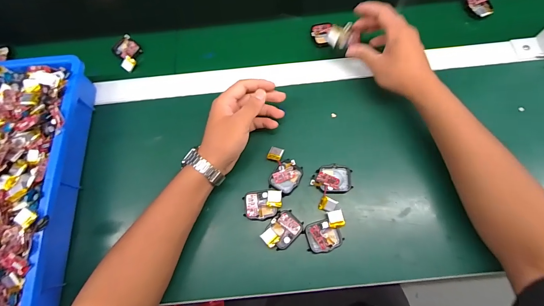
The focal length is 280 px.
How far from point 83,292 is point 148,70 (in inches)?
13.16

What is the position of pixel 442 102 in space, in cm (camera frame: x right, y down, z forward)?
(21.1, -6.3, 33.7)

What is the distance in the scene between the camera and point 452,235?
0.347 metres

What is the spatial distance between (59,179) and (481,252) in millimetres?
530

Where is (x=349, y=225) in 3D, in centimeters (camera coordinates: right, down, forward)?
(10.3, 9.6, 36.1)

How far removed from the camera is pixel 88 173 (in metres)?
0.411

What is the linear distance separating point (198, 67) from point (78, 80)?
17.1cm

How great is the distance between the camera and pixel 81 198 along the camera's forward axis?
39.9cm

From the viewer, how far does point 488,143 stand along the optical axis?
315 millimetres

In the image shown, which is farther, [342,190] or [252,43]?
[252,43]

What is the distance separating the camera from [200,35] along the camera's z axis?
0.511 m

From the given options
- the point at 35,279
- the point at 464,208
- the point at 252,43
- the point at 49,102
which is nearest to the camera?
the point at 35,279

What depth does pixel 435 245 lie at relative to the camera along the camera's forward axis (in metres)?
0.350

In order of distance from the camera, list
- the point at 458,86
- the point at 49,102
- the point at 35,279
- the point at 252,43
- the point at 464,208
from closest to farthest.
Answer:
the point at 35,279, the point at 464,208, the point at 49,102, the point at 458,86, the point at 252,43

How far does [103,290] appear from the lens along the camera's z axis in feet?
0.964

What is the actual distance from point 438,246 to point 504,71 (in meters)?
0.285

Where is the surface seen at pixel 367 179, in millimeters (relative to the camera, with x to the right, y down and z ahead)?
(133, 36, 380)

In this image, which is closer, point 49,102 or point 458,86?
point 49,102

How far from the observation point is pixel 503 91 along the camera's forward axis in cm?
40.3

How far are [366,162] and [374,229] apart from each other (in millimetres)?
91

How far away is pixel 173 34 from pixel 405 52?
383 mm

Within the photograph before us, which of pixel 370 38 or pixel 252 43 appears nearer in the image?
pixel 370 38

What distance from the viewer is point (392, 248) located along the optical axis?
1.154 ft
